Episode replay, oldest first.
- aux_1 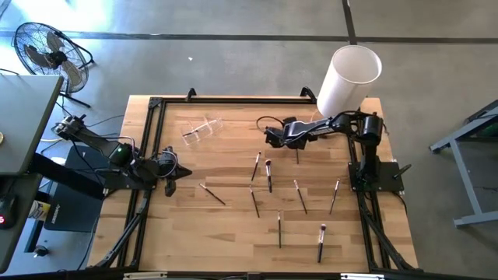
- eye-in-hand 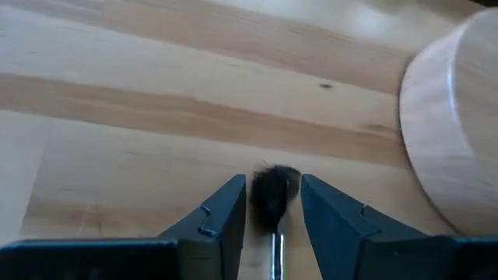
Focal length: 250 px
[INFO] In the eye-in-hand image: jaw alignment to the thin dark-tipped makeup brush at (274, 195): 1 mm left, 12 mm down
